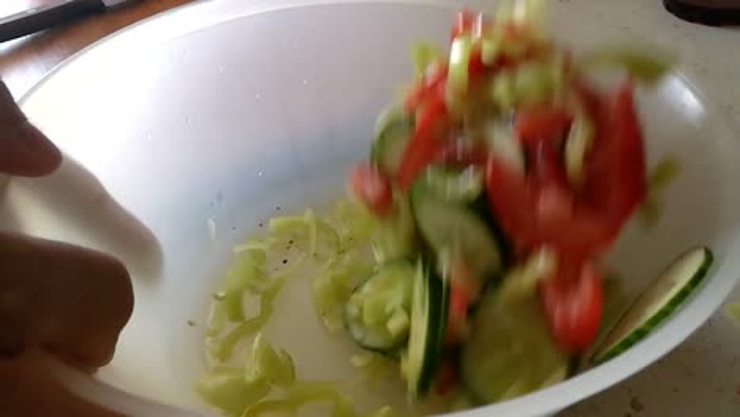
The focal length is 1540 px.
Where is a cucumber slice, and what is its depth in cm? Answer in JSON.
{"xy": [426, 330], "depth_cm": 51.7}
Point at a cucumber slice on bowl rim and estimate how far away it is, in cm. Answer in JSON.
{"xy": [656, 302], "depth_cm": 50.5}
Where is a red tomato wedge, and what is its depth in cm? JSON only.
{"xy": [562, 204], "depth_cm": 50.0}
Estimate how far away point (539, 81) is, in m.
0.514
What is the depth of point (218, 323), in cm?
62.0
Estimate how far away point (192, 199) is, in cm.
66.7
